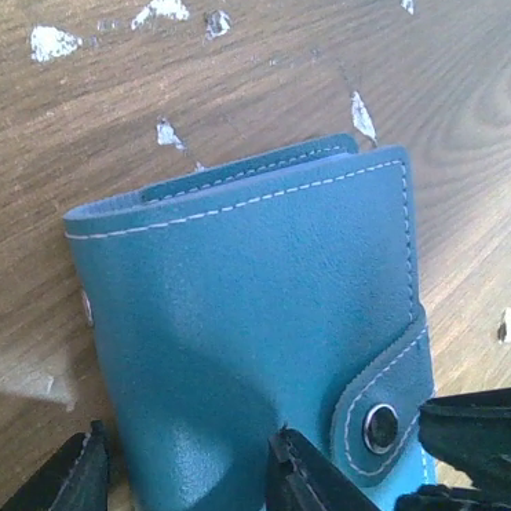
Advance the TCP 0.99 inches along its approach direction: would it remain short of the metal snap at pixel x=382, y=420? Nope.
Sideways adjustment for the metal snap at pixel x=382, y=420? 1.5 inches to the right, more or less.
